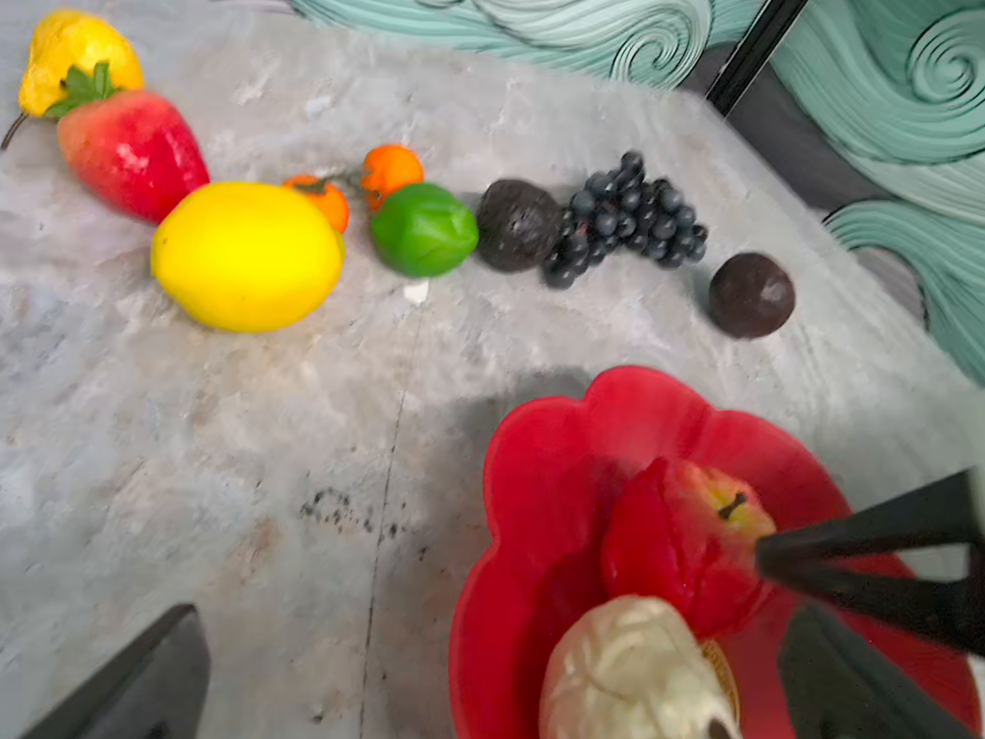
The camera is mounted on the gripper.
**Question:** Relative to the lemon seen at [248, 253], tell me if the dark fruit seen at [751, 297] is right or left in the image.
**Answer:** right

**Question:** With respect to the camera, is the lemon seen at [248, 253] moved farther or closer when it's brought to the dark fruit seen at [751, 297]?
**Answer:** farther

